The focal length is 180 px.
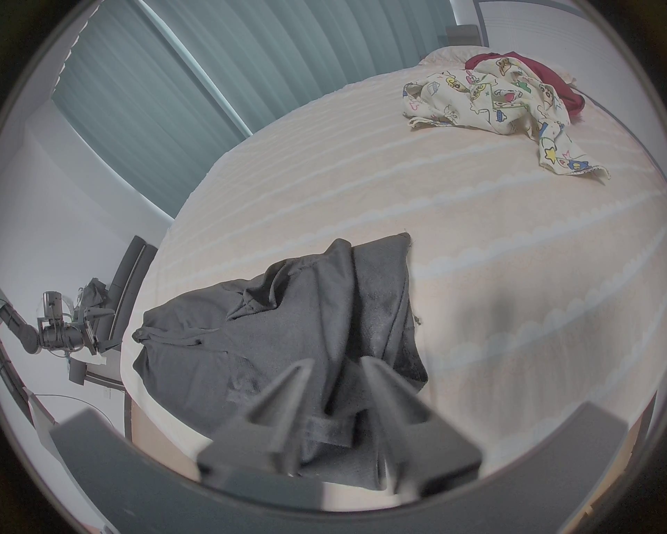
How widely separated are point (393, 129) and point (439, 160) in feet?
0.491

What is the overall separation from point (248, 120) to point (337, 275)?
1618 millimetres

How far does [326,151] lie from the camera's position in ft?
1.109

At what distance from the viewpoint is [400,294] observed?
14.0 centimetres

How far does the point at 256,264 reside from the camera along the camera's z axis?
248 millimetres

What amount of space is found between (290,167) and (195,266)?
311mm

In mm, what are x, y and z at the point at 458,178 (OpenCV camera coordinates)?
(150, -107, 176)

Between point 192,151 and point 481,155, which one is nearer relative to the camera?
point 481,155

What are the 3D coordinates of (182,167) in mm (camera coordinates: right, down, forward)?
(-1480, -976, 1295)

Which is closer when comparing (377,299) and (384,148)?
(377,299)

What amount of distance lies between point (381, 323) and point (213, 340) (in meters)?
0.222

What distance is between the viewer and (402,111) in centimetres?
31.8

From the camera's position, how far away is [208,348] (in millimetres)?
209

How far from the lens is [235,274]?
261 millimetres

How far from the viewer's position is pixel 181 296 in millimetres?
300

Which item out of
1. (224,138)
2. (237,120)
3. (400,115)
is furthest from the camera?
(224,138)

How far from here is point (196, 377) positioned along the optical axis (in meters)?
0.186

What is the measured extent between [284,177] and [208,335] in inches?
12.83

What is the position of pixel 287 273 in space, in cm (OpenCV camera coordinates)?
(-5.1, 0.6, 20.1)

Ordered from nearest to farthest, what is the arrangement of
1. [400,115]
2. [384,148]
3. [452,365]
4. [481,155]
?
[452,365] → [481,155] → [384,148] → [400,115]

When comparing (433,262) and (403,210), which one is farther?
(403,210)

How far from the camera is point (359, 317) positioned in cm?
14.6

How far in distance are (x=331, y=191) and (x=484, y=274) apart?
22.2 cm
